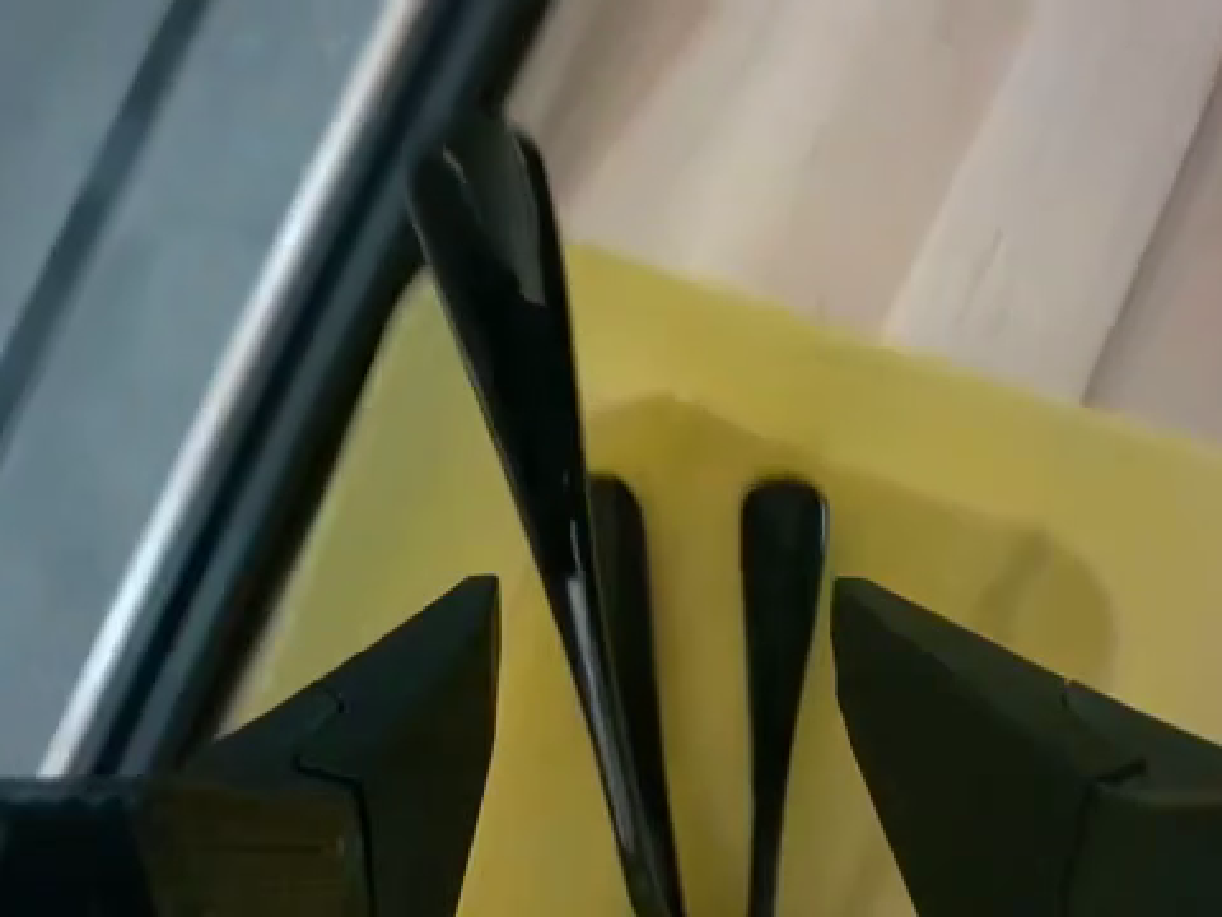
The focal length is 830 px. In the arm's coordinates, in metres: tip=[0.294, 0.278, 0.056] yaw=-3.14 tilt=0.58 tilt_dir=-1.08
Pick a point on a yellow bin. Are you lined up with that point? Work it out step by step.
Yellow bin: pixel (1177, 574)
Going straight down, the gripper lands at: (730, 606)
Gap right in the picture: about 0.078 m
Gap up in the picture: about 0.006 m
Picture right, in the arm's axes = (cos(yaw), sin(yaw)) = (cos(-3.14), sin(-3.14)) = (-1.000, -0.002)
Picture up, in the arm's axes = (-sin(yaw), cos(yaw)) = (0.002, -1.000)
Move = gap right * picture right + gap up * picture up = 0.078 * (-1.000, -0.002) + 0.006 * (0.002, -1.000) = (-0.078, -0.006) m
Target = tip + move = (0.294, 0.278) + (-0.078, -0.006) = (0.216, 0.272) m
Length of the move = sqrt((-0.078)^2 + (-0.006)^2) = 0.078 m
Lined up (within 0.02 m)? 0.078 >= 0.02, so no
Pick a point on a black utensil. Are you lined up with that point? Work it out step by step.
Black utensil: pixel (785, 510)
Going straight down, the gripper lands at: (730, 606)
Gap right in the picture: about 0.011 m
Gap up in the picture: about 0.018 m
Picture right, in the arm's axes = (cos(yaw), sin(yaw)) = (cos(-3.14), sin(-3.14)) = (-1.000, -0.002)
Picture up, in the arm's axes = (-sin(yaw), cos(yaw)) = (0.002, -1.000)
Move = gap right * picture right + gap up * picture up = 0.011 * (-1.000, -0.002) + 0.018 * (0.002, -1.000) = (-0.011, -0.018) m
Target = tip + move = (0.294, 0.278) + (-0.011, -0.018) = (0.283, 0.260) m
Length of the move = sqrt((-0.011)^2 + (-0.018)^2) = 0.021 m
Lined up (within 0.02 m)? 0.021 >= 0.02, so no
